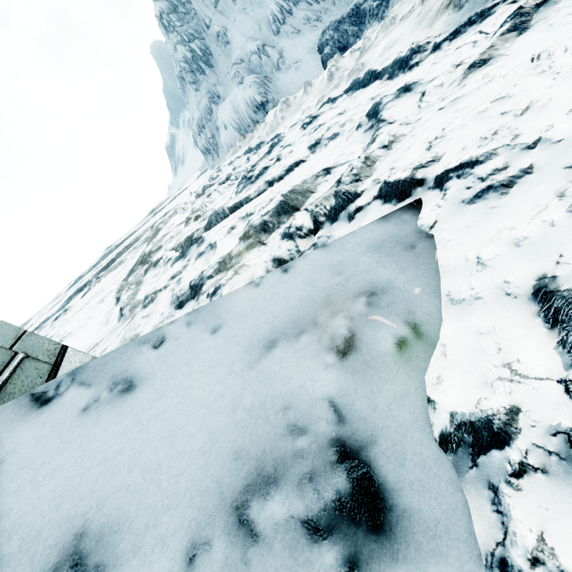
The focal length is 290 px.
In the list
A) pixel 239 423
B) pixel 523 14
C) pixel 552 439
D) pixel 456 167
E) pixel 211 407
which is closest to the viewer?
pixel 552 439

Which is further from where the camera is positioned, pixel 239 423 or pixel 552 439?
pixel 239 423

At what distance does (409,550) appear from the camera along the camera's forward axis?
82 cm

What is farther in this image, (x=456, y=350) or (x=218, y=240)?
(x=218, y=240)

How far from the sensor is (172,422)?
4.15 ft

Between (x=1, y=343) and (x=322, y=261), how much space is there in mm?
3564

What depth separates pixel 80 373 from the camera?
167 centimetres

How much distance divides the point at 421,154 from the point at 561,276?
1742mm

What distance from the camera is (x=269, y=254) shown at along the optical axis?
120 inches

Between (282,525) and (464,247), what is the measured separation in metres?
1.51

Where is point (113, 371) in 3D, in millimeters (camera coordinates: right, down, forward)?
(-978, 483, 1617)

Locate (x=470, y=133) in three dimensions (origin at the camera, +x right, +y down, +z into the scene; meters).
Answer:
(1.44, -1.19, 2.23)

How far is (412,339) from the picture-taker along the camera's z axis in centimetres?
127

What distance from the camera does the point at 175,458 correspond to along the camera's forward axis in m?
1.15

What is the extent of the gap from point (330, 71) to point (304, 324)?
39.2 ft

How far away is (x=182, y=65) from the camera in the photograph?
18.4m

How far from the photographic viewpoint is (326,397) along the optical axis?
1.13 metres

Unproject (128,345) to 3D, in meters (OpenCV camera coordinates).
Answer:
(-0.96, 0.36, 1.74)

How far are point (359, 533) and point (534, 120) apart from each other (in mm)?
2527

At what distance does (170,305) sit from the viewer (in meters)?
4.16

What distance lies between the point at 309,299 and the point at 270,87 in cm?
1700

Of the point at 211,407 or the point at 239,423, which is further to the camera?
the point at 211,407

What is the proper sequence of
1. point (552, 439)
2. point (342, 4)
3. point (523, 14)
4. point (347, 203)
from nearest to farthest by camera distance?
point (552, 439), point (347, 203), point (523, 14), point (342, 4)
